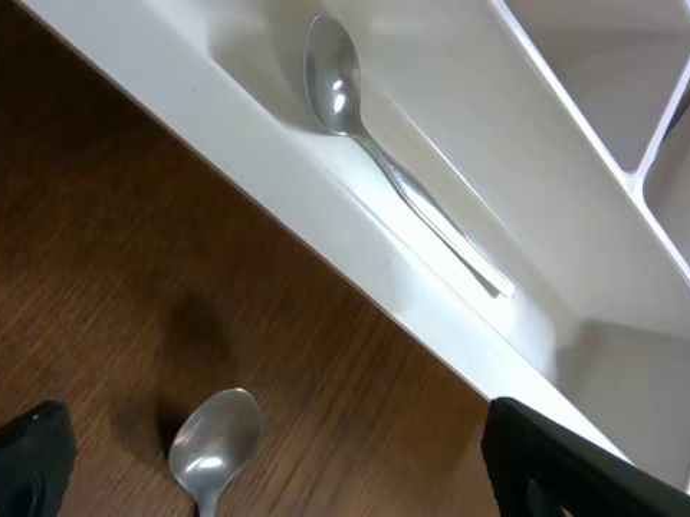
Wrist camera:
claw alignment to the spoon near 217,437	Left: 1.9 centimeters, down: 4.1 centimeters.
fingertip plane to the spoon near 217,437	3.5 centimeters.
